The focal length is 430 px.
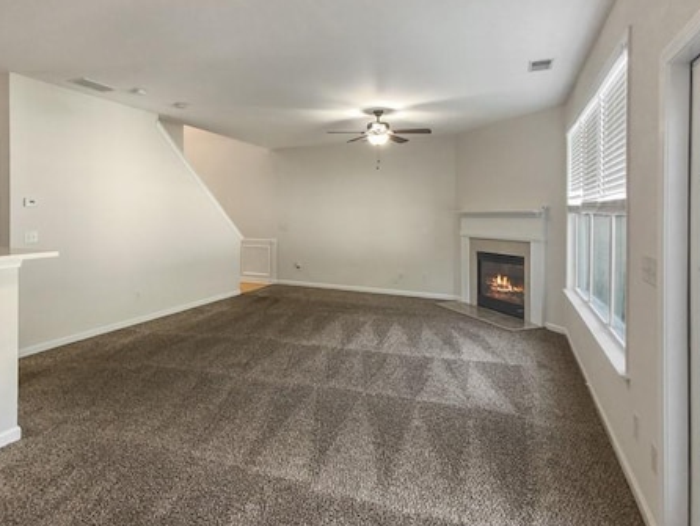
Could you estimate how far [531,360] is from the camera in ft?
13.9

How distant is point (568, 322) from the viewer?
4.81 m

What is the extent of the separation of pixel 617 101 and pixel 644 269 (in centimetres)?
149

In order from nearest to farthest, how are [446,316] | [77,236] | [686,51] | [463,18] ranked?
[686,51]
[463,18]
[77,236]
[446,316]

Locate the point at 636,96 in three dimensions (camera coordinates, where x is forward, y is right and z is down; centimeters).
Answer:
(219, 137, -81)

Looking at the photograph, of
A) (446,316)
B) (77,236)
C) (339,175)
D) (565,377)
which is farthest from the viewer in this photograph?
(339,175)

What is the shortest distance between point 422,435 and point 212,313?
13.3 feet

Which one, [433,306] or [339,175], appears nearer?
[433,306]

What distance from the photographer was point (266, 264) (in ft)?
28.4

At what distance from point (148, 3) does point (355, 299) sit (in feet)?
17.5

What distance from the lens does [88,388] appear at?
324cm

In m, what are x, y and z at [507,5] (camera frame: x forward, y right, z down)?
(2.70, 0.95, -1.57)

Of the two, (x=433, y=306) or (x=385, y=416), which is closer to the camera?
(x=385, y=416)

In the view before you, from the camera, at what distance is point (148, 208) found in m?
5.41

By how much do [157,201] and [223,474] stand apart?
169 inches

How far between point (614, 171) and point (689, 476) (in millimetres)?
2011

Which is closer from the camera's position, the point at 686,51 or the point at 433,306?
the point at 686,51

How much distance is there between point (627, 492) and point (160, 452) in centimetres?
240

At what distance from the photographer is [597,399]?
3.16 meters

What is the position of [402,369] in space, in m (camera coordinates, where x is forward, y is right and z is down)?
(3.90, 0.45, 0.95)

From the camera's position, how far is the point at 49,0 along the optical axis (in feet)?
8.15

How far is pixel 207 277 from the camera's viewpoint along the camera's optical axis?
6.64m

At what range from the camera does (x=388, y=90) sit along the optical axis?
4.38 meters
